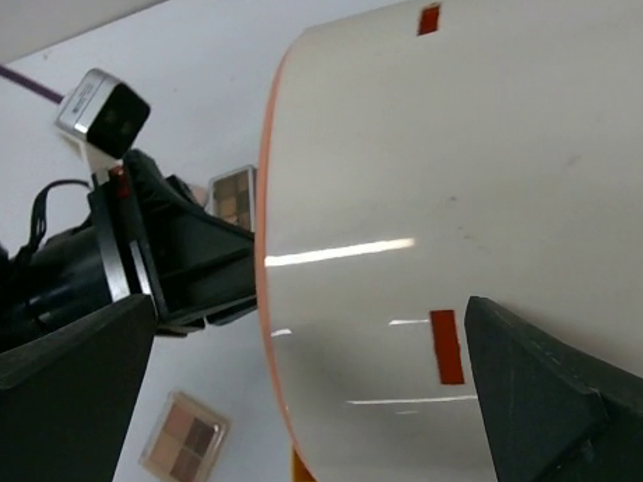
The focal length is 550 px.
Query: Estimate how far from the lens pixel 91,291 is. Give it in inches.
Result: Roughly 11.8 inches.
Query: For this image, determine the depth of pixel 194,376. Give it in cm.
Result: Roughly 48.6 centimeters.
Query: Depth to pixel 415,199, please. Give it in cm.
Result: Roughly 15.1 centimeters.
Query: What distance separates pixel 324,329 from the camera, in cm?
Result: Roughly 16.1 centimeters.
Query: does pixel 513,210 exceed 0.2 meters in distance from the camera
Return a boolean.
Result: False
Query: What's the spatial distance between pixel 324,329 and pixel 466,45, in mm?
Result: Roughly 93 millimeters.
